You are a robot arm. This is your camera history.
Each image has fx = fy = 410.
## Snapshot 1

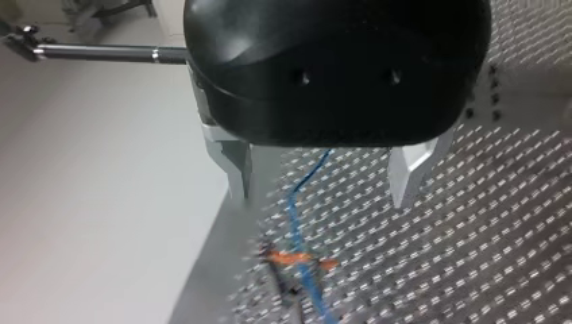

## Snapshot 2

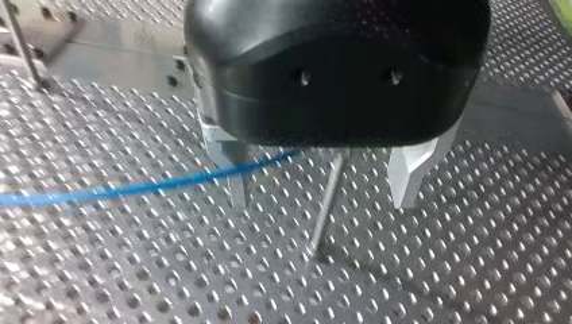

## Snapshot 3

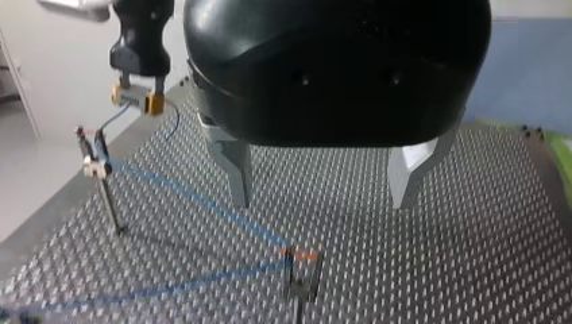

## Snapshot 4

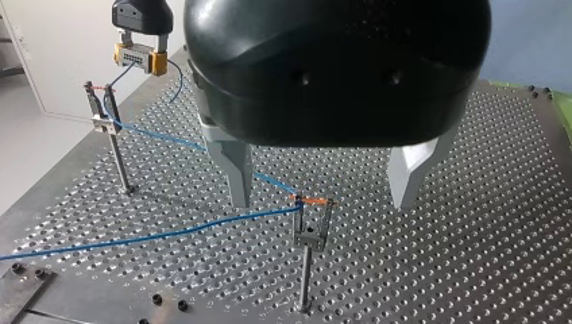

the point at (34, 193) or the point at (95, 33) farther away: the point at (95, 33)
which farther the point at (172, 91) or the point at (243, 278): the point at (172, 91)
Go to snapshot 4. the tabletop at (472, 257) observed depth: 0.52 m
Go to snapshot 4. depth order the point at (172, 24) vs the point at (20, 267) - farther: the point at (172, 24)
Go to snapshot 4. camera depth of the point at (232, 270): 0.49 m
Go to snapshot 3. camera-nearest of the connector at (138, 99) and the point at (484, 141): the connector at (138, 99)
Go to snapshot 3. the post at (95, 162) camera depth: 0.50 m
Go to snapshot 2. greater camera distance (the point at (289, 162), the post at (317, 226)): the point at (289, 162)
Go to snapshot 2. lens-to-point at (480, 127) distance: 0.44 m
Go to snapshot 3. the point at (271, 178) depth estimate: 0.70 m
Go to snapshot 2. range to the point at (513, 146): 0.43 m
